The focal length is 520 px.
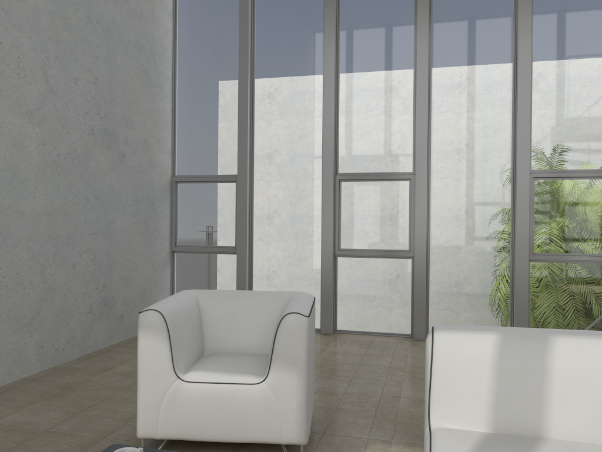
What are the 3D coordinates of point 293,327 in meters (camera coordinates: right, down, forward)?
(-0.03, 0.47, 2.40)

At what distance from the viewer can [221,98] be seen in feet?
18.5

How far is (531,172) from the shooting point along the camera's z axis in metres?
4.85

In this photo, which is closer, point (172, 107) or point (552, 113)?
point (552, 113)

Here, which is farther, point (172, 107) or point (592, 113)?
point (172, 107)

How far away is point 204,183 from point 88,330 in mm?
2011

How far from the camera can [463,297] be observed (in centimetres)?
503

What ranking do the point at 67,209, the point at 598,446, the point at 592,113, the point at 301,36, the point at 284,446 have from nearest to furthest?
the point at 598,446, the point at 284,446, the point at 67,209, the point at 592,113, the point at 301,36

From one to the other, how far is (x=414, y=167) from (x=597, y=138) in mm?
1637

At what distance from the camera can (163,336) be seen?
245 cm

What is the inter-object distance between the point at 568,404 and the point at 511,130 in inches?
142

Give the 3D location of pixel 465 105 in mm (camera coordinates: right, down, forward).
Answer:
(1584, -1164, 5024)

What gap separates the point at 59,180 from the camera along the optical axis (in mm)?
4021

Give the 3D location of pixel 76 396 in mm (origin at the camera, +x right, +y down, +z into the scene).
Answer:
(-1419, 1081, 3299)

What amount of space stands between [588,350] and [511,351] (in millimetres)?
257

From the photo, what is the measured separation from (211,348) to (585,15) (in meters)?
4.45

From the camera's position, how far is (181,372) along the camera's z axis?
8.21ft

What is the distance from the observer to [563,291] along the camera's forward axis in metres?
4.82

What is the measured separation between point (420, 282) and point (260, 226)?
5.73 feet

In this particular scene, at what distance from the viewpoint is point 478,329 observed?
2025 millimetres

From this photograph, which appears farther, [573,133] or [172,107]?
[172,107]

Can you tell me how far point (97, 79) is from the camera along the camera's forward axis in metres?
4.47

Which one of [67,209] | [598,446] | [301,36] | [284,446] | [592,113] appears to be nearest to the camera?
[598,446]
